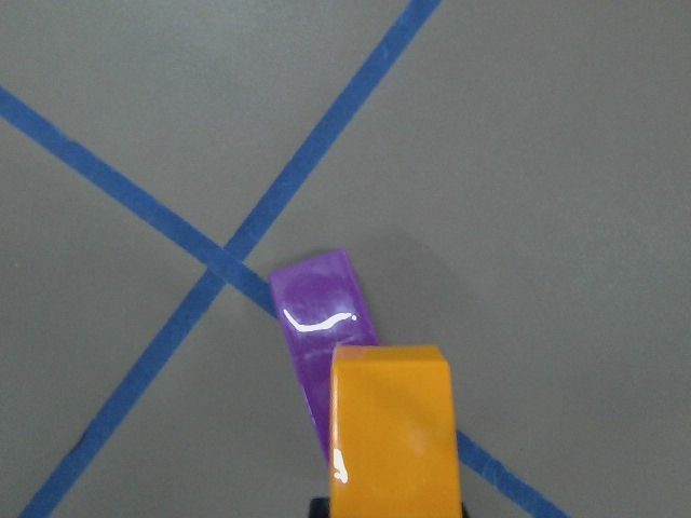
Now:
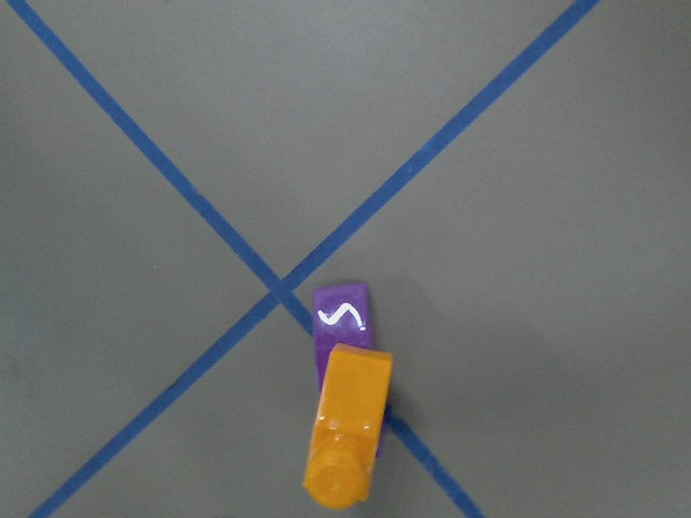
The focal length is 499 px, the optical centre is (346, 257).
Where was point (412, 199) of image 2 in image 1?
[396, 95]
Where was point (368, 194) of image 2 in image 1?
[331, 99]
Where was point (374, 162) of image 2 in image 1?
[331, 51]
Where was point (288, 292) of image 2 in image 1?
[237, 265]
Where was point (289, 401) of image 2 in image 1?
[268, 428]
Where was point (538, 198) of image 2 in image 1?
[567, 66]
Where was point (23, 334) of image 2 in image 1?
out of view
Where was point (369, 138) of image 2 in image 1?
[318, 18]
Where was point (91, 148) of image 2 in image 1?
out of view
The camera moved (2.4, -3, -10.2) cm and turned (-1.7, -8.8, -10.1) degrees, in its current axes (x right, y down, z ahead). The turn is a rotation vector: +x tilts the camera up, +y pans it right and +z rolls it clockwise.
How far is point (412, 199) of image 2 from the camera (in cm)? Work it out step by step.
In image 1: (396, 95)
Lens distortion: small
Without the rotation = (396, 95) rotated by (1.7, 8.8, 10.1) degrees = (506, 92)
Disparity in y = 92 - 199 = -107 px
Pixels from centre = 92 - 257 = -165 px
Depth = (focal length · move down - pixels from centre · move ahead) / disparity = (499 · (-3) - (-165) · (-10.2)) / (-107) = (-1497 - 1683) / (-107) = -3180 / (-107) = 29.7 cm
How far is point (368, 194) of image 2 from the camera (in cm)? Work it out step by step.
In image 1: (331, 99)
Lens distortion: small
Without the rotation = (331, 99) rotated by (1.7, 8.8, 10.1) degrees = (438, 87)
Disparity in y = 87 - 194 = -107 px
Pixels from centre = 87 - 257 = -170 px
Depth = (focal length · move down - pixels from centre · move ahead) / disparity = (499 · (-3) - (-170) · (-10.2)) / (-107) = (-1497 - 1734) / (-107) = -3231 / (-107) = 30.2 cm
